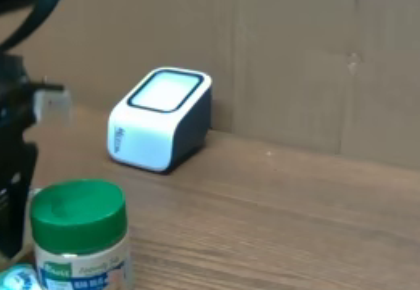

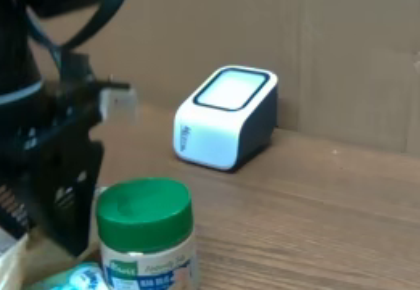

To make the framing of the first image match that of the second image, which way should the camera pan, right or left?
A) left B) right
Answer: A) left
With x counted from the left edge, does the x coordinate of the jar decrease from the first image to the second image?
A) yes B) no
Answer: B) no
